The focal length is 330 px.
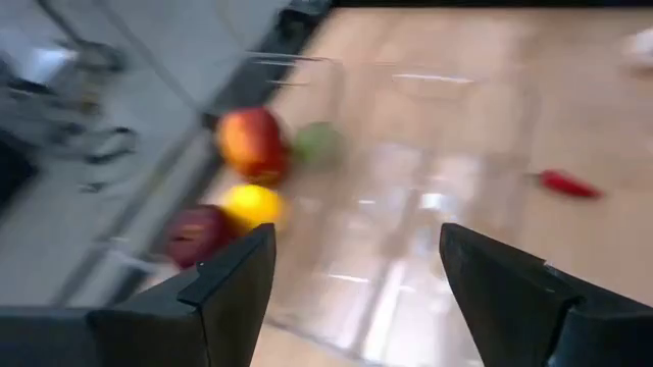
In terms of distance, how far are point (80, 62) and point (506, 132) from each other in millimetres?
3048

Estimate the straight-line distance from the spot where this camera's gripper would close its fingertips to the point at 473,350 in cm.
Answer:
21.8

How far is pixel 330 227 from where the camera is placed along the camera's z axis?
355 millimetres

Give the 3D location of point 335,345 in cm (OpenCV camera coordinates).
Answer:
(0.5, 13.9, 28.9)

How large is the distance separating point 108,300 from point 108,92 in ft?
8.241

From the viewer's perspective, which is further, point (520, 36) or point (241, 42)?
point (241, 42)

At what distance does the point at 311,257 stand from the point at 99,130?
2.300 m

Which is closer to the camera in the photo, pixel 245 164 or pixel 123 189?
pixel 245 164

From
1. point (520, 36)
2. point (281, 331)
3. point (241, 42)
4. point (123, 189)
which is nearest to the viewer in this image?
point (281, 331)

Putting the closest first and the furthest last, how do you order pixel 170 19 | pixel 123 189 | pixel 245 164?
1. pixel 245 164
2. pixel 123 189
3. pixel 170 19

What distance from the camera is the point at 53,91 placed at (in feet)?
7.638

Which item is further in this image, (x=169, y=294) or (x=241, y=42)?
(x=241, y=42)

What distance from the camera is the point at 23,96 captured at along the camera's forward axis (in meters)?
2.309

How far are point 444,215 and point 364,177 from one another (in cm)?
9.8

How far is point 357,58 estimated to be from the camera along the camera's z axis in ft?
1.688

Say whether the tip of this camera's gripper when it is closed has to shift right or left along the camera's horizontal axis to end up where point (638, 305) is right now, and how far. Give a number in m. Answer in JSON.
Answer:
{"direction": "right", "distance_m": 0.046}

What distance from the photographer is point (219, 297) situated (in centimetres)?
6.7

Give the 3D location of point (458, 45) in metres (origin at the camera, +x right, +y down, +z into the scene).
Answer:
(0.191, -0.209, 0.484)

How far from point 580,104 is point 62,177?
2.388 m

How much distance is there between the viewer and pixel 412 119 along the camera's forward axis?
0.417 meters

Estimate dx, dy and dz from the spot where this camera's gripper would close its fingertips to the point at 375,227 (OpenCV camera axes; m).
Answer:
(0.038, 0.024, 0.234)

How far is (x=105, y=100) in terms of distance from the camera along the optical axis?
2.270 m

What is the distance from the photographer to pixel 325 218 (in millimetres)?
363

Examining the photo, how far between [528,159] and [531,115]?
6.7 centimetres

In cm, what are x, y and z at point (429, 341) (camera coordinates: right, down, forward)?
(8.3, 12.9, 27.5)

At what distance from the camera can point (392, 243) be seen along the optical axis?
1.083 feet

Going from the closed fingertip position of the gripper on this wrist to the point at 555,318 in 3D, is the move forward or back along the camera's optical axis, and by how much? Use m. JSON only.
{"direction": "back", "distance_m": 0.049}
